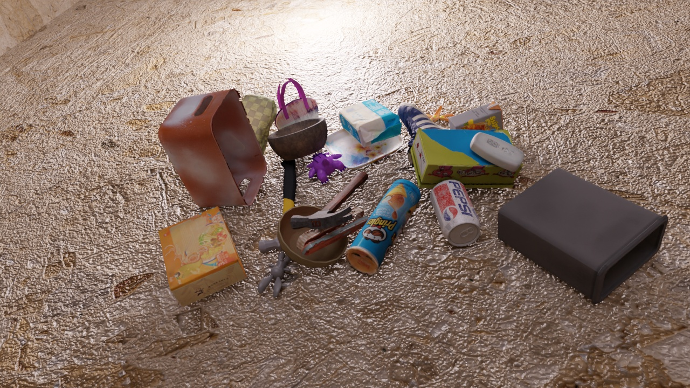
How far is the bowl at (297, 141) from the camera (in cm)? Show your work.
Edges: (269, 145), (326, 125)
True span across the line of sight: about 16.1 cm
Span in the image = sqrt((326 - 269)^2 + (145 - 125)^2) = 60 px
Focal length: about 490 px
Distance from the camera = focal length * true span / span in the image = 490 * 16.1 / 60 = 131.5 cm
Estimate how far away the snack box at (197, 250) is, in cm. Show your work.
Edges: (183, 220), (213, 293)
True span across the line of sight: about 17.2 cm
Span in the image = sqrt((213 - 183)^2 + (293 - 220)^2) = 79 px
Distance from the camera = focal length * true span / span in the image = 490 * 17.2 / 79 = 106.7 cm
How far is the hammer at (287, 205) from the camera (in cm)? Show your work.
Edges: (293, 159), (266, 252)
True span across the line of sight: about 23.5 cm
Span in the image = sqrt((293 - 266)^2 + (252 - 159)^2) = 97 px
Distance from the camera = focal length * true span / span in the image = 490 * 23.5 / 97 = 118.7 cm
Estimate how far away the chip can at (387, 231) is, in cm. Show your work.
Edges: (410, 181), (356, 269)
True span across the line of sight: about 21.9 cm
Span in the image = sqrt((410 - 356)^2 + (269 - 181)^2) = 103 px
Distance from the camera = focal length * true span / span in the image = 490 * 21.9 / 103 = 104.2 cm
